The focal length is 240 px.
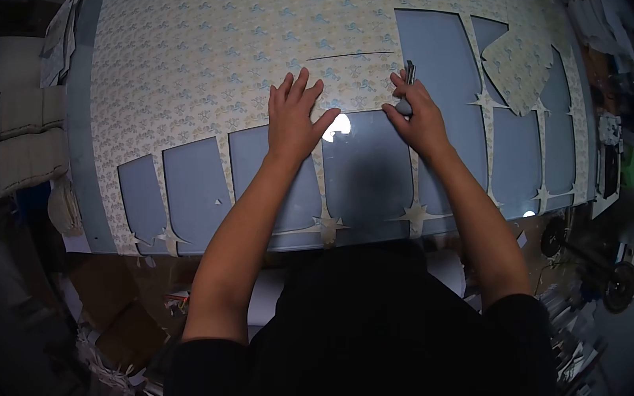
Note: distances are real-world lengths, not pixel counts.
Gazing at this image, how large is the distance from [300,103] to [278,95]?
48 mm

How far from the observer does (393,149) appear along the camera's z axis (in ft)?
1.488

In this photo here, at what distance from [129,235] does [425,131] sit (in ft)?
2.497

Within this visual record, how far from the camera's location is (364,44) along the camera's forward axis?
1.280 feet

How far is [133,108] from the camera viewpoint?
17.60 inches

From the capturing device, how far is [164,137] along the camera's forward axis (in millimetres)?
461

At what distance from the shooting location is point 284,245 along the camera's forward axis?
1.630 feet

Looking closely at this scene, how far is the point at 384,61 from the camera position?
39.4 cm

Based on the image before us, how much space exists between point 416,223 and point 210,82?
50.9cm

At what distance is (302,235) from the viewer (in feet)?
1.595

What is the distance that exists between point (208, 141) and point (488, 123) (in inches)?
23.17

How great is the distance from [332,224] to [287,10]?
44.7 centimetres

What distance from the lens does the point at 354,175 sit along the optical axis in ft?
1.476

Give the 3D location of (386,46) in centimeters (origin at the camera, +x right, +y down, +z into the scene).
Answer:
(13.5, -28.9, 38.5)

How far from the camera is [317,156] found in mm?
450

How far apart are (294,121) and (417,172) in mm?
250

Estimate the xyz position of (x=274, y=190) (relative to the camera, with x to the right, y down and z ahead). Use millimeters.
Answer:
(-65, -11, 367)

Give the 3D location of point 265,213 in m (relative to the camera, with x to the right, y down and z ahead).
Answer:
(-0.075, 0.023, 0.353)
